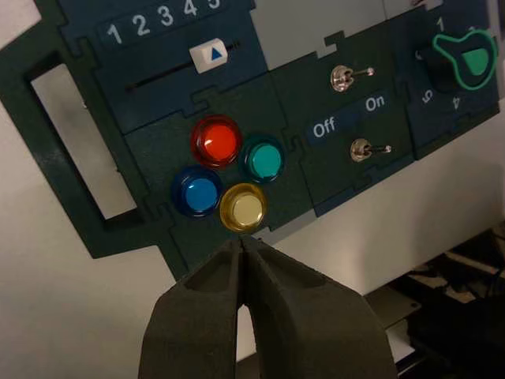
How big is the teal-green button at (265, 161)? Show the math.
True size: about 2.2 cm
Endpoints: (265, 144), (265, 178)
Size in pixels = 178 - 144 = 34 px
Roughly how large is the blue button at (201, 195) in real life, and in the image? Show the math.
True size: about 2.0 cm
Endpoints: (201, 178), (201, 212)
Size in pixels = 212 - 178 = 34 px
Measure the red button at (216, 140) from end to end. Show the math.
True size: about 3.1 cm
Endpoints: (216, 115), (216, 167)
Size in pixels = 167 - 115 = 52 px
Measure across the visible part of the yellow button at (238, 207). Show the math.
True size: about 2.9 cm
Endpoints: (220, 207), (266, 207)
Size in pixels = 266 - 220 = 46 px
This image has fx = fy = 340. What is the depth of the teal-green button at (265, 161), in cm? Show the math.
Depth = focal length * true size / size in pixels = 340 * 2.2 / 34 = 22.0 cm
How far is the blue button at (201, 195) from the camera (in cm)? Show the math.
Depth = focal length * true size / size in pixels = 340 * 2.0 / 34 = 20.0 cm
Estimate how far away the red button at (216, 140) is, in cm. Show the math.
Depth = focal length * true size / size in pixels = 340 * 3.1 / 52 = 20.3 cm
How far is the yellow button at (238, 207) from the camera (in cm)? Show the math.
Depth = focal length * true size / size in pixels = 340 * 2.9 / 46 = 21.4 cm
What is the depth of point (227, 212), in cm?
21.6
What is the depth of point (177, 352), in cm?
6.9
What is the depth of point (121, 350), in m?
0.306
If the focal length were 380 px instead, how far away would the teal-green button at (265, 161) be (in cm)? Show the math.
Depth = focal length * true size / size in pixels = 380 * 2.2 / 34 = 24.6 cm
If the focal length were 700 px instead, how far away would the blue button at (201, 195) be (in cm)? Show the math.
Depth = focal length * true size / size in pixels = 700 * 2.0 / 34 = 41.2 cm
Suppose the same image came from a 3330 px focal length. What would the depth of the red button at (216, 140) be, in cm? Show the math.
Depth = focal length * true size / size in pixels = 3330 * 3.1 / 52 = 198.5 cm
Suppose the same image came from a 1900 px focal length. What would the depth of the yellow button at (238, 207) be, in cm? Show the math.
Depth = focal length * true size / size in pixels = 1900 * 2.9 / 46 = 119.8 cm
